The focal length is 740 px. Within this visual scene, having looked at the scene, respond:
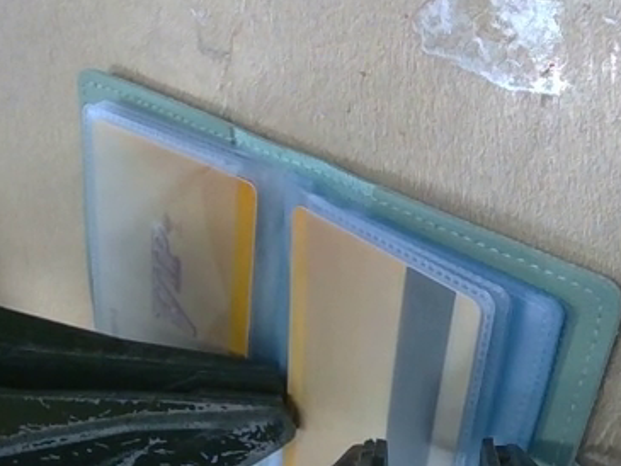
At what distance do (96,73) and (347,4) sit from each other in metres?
0.09

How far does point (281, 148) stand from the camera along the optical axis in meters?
0.18

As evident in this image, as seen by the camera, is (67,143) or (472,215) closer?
(472,215)

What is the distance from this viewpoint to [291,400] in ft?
0.64

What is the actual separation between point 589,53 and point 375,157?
54 mm

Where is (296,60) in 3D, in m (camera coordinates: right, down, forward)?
(-0.002, -0.038, 0.172)

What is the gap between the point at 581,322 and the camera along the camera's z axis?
0.442 ft

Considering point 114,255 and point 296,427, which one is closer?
point 296,427

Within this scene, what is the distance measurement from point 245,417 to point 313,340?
0.081ft

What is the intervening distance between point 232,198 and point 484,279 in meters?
0.07

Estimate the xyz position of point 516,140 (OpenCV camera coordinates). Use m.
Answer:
(0.039, -0.018, 0.139)

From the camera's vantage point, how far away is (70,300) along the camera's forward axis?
0.27 metres

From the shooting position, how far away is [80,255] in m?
0.26

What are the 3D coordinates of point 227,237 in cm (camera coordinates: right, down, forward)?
(-2.0, 0.1, 19.1)

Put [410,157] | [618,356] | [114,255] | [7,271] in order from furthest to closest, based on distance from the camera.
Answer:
[7,271], [114,255], [410,157], [618,356]

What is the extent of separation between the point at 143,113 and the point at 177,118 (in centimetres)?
1.0

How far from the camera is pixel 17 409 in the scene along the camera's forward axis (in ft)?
0.51

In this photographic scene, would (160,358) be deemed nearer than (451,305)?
No

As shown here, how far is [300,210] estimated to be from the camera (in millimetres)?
172

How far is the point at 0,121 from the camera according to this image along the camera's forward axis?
0.27m

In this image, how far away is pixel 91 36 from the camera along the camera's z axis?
223 mm

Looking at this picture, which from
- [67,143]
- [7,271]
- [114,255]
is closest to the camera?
[114,255]
